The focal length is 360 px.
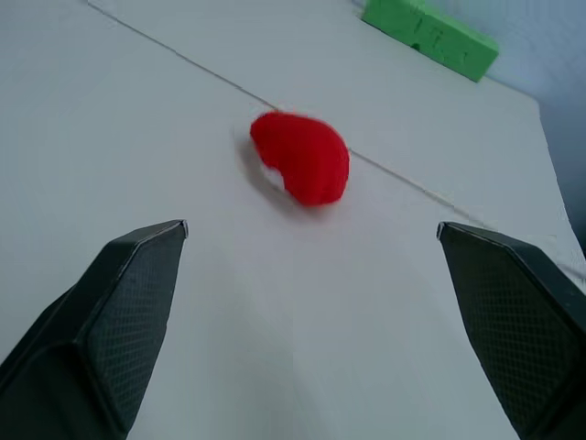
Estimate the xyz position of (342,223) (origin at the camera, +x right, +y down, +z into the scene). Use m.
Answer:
(0.032, 0.003, 0.221)

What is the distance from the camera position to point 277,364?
0.148 meters

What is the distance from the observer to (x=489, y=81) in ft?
1.837

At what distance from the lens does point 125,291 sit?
65 mm

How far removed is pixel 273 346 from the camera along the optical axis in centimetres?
15.2

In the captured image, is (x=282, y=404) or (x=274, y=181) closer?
(x=282, y=404)

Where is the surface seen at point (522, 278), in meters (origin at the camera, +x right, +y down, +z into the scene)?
(0.043, 0.011, 0.066)

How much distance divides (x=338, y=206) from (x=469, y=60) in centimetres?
42.4

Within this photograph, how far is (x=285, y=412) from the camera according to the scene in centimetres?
13.7

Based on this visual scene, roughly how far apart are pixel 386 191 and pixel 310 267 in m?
0.102

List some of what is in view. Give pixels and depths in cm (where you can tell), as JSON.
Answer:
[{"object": "green block", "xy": [430, 38], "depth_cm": 50.8}, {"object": "red plush toy", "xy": [301, 155], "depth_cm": 20.3}, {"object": "pale tabletop", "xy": [137, 120]}]

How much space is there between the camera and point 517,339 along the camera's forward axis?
0.067 metres

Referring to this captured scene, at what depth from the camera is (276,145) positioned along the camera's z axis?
0.695ft

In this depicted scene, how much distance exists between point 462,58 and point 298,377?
0.530 metres

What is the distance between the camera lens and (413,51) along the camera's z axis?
1.722ft

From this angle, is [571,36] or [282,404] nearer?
[282,404]

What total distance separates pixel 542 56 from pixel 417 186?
1.452ft

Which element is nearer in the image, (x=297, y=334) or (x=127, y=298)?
(x=127, y=298)
